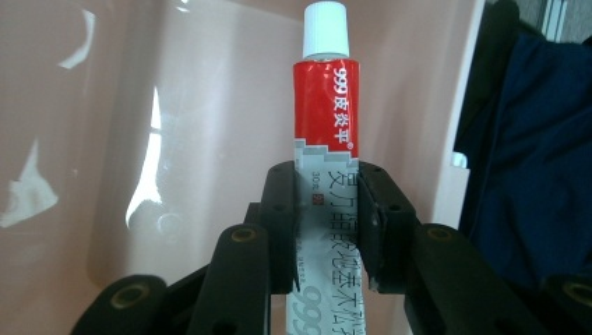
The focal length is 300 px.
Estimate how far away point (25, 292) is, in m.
0.188
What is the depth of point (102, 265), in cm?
19.6
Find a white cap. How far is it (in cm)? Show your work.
Location: (326, 17)
Endpoints: (305, 30), (346, 30)
Size in the image = 346 - 305 = 41 px
True size ~ 1.4 cm
Distance from the camera = focal length * true size / size in the image = 300 * 1.4 / 41 = 10.2 cm
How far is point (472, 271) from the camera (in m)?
0.060
